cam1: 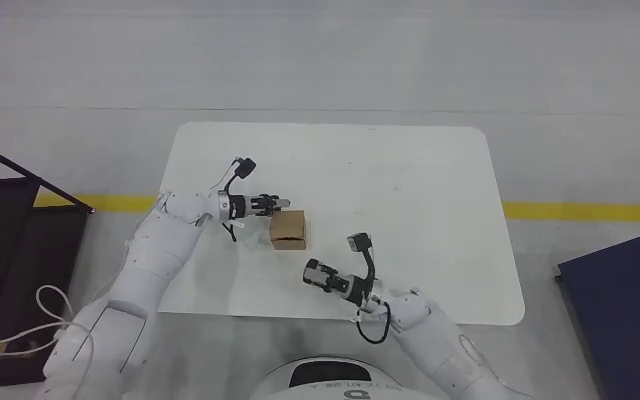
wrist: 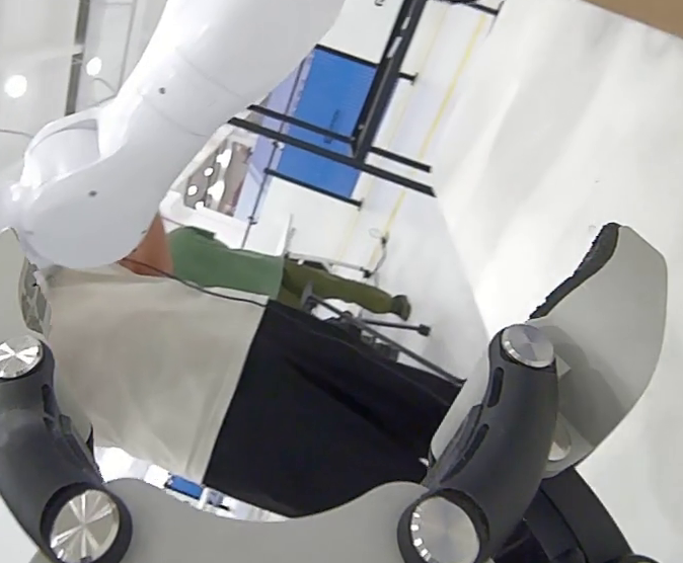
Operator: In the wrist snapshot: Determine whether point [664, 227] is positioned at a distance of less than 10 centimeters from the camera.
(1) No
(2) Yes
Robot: 1
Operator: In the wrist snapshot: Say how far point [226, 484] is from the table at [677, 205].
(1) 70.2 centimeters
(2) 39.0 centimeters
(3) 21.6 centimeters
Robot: 1
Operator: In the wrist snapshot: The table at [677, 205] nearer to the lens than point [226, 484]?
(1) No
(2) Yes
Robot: 2
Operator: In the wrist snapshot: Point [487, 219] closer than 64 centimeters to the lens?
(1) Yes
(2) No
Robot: 1
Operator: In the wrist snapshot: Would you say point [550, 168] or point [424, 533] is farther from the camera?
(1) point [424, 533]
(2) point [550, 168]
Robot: 2
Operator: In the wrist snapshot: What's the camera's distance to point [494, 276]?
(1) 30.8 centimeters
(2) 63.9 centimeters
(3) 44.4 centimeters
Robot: 1
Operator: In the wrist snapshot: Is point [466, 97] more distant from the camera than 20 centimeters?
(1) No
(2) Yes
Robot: 2
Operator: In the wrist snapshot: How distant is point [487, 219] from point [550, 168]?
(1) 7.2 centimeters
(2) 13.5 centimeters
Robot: 1
